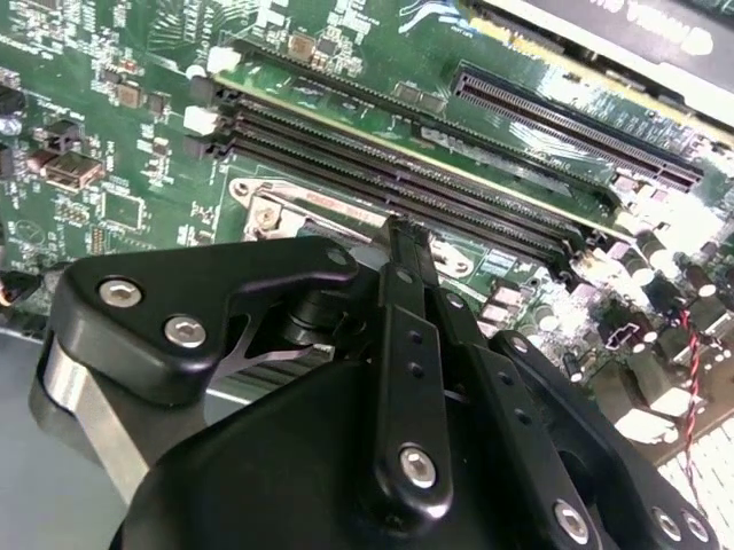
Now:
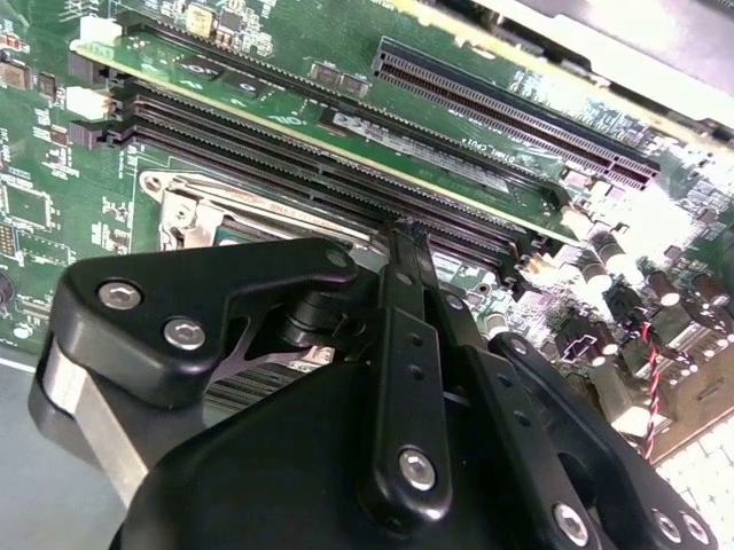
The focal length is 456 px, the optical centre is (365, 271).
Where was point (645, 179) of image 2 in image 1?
[689, 183]
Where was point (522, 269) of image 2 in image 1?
[576, 264]
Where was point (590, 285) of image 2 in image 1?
[633, 278]
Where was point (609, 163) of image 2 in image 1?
[658, 169]
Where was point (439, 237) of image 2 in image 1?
[498, 236]
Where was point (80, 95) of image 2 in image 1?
[196, 113]
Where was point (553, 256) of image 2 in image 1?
[606, 251]
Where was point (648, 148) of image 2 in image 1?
[691, 155]
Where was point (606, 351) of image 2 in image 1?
[646, 338]
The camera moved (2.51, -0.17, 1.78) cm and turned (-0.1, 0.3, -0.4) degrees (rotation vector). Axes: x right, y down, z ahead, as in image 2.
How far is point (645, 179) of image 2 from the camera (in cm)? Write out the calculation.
Same point in image 1: (689, 183)
Lens distortion: small
With the camera's turn undone = (689, 183) rotated by (0.1, -0.3, 0.4) degrees = (686, 185)
Shift in x = 686 − 645 = 41 px
Pixels from centre = 686 − 365 = 321 px
Depth = (focal length × move right − pixels from centre × move ahead) / shift = (456 × 2.51 − 321 × 1.78) / 41 = (1144.56 − 571.38) / 41 = 573.18 / 41 = 14.0 cm
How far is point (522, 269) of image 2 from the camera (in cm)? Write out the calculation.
Same point in image 1: (576, 264)
Lens distortion: small
With the camera's turn undone = (576, 264) rotated by (0.1, -0.3, 0.4) degrees = (573, 265)
Shift in x = 573 − 522 = 51 px
Pixels from centre = 573 − 365 = 208 px
Depth = (focal length × move right − pixels from centre × move ahead) / shift = (456 × 2.51 − 208 × 1.78) / 51 = (1144.56 − 370.24) / 51 = 774.32 / 51 = 15.2 cm
